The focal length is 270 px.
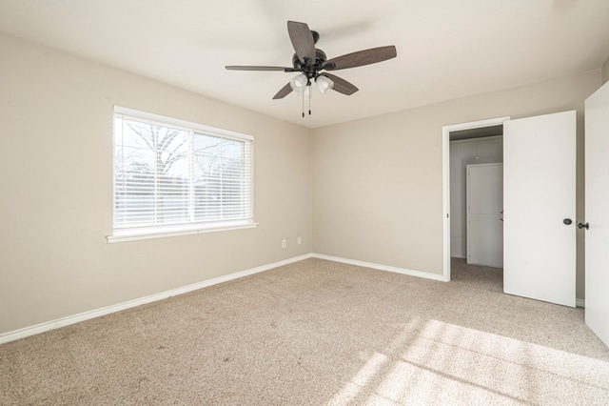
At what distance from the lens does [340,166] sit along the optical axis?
4.96 m

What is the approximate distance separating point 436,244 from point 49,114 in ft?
15.4

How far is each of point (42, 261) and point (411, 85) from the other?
421cm

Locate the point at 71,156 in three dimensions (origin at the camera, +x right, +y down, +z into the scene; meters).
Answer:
(-2.22, -0.44, 2.57)

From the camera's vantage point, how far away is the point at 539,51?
2537 millimetres

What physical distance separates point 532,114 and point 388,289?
272 cm

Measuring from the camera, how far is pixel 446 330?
2420 mm

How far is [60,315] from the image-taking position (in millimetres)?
2504

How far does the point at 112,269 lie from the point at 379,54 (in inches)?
127

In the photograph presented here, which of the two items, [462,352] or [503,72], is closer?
[462,352]

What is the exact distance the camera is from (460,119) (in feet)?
12.1

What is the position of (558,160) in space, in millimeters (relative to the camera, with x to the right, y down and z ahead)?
(2756, -460, 2934)

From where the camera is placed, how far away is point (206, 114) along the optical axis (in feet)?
11.9

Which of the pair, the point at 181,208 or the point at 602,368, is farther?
the point at 181,208

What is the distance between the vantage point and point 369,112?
14.2 ft

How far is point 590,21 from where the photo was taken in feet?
6.89

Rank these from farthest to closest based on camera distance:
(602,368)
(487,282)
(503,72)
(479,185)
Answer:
(479,185) > (487,282) > (503,72) > (602,368)

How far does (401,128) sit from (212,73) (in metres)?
2.82

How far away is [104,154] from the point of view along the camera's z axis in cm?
276

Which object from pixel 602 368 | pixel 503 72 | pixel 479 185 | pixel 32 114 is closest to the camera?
pixel 602 368

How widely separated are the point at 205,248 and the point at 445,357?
2.94 meters

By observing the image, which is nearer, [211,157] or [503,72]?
[503,72]

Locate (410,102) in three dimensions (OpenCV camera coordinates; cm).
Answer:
(152, -144, 386)
